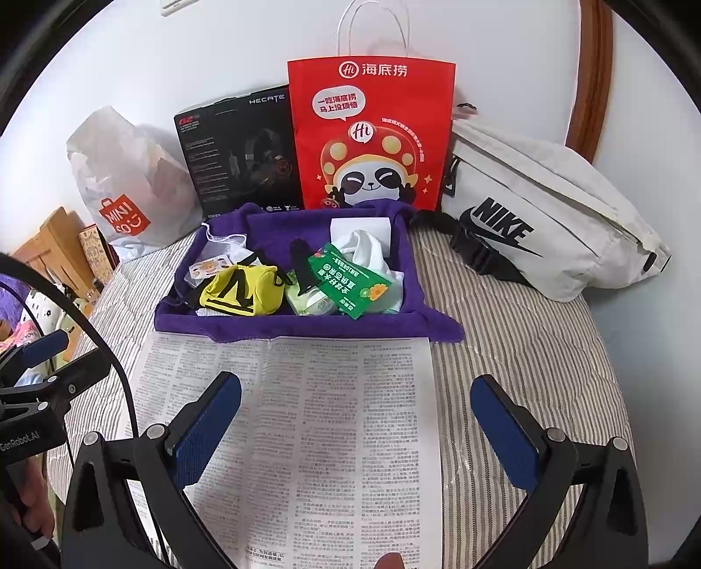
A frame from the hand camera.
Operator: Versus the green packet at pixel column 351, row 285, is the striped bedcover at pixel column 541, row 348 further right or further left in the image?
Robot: right
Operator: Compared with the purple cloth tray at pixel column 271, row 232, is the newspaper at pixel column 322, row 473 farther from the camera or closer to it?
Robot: closer
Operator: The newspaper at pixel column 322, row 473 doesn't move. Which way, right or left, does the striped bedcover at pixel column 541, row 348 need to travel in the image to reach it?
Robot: left
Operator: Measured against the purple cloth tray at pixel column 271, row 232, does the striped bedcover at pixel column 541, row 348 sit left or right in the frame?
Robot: right
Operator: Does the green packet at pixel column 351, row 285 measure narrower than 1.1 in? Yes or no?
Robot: no
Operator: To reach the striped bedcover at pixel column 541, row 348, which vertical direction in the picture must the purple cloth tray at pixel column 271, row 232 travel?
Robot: down
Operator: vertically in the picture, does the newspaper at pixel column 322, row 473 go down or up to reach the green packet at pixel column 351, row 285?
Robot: up
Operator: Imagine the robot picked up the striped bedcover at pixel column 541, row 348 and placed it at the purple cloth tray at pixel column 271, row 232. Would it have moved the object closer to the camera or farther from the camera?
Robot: farther
